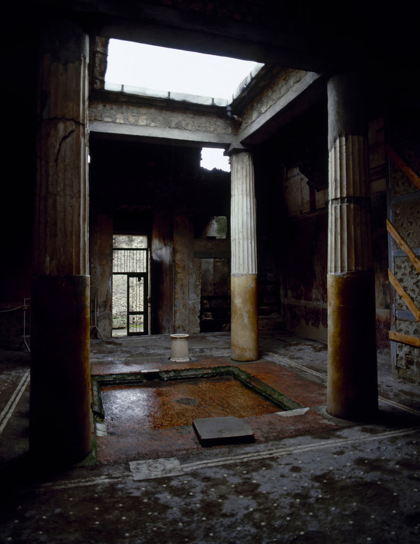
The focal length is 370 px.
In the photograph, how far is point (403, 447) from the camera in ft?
11.1

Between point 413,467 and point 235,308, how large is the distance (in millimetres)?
4560

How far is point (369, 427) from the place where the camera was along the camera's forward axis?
3.88 metres

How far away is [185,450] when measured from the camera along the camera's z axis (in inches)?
133

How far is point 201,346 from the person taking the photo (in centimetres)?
869

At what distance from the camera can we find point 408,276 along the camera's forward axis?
5.44 metres

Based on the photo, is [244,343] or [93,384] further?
[244,343]

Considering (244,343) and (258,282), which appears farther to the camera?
(258,282)

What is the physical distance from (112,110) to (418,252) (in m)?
5.80

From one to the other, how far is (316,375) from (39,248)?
465cm

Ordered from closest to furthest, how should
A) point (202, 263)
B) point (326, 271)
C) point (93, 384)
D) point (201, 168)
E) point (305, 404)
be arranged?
point (305, 404) → point (93, 384) → point (326, 271) → point (201, 168) → point (202, 263)

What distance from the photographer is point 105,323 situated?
9.93m

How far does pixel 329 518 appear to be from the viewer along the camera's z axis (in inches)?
94.0

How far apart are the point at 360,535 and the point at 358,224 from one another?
297 cm

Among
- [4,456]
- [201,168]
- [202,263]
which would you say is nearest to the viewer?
[4,456]

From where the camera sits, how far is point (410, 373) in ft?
17.6

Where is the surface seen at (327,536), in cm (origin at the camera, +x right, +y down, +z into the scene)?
(70, 157, 222)

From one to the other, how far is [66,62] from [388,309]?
22.5ft

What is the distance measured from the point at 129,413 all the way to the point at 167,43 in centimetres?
448

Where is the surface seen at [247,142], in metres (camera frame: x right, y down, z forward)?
(0.75, -2.62, 7.50)

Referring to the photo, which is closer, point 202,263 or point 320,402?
point 320,402

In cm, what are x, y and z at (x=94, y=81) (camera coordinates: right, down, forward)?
(-201, -332, 650)

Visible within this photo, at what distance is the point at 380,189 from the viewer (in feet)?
24.6
